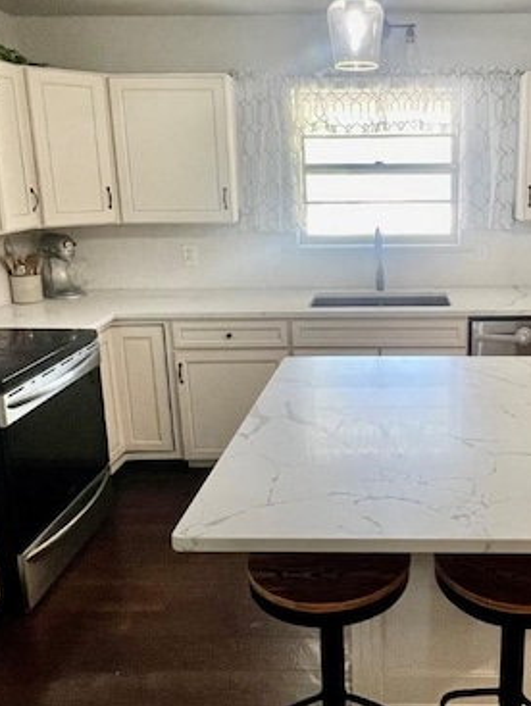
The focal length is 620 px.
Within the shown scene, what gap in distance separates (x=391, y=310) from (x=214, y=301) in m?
1.02

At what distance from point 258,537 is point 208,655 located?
1.27 meters

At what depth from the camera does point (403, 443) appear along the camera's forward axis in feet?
4.98

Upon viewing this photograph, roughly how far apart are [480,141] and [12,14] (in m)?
2.70

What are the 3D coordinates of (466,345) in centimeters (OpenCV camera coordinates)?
(108, -5, 313)

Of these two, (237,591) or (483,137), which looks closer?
(237,591)

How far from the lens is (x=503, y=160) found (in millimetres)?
3404

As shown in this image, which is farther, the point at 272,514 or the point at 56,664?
the point at 56,664

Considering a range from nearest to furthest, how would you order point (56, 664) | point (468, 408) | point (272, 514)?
1. point (272, 514)
2. point (468, 408)
3. point (56, 664)

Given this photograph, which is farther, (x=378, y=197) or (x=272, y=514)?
(x=378, y=197)

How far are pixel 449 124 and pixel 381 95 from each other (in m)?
0.42

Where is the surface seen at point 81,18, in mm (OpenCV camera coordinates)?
(-972, -1893, 3697)

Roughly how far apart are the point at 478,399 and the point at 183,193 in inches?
91.5

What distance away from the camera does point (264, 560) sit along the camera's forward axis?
149 cm

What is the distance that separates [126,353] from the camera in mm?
3497

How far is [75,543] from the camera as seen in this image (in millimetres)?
2905

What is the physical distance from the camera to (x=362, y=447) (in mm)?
1520

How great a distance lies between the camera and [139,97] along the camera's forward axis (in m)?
3.46

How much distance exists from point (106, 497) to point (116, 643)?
0.94 metres

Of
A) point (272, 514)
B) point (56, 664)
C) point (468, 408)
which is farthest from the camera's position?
point (56, 664)

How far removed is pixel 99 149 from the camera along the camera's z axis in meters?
3.51

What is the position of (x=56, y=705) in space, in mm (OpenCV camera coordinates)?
(-600, 1077, 2145)

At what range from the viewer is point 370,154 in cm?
358
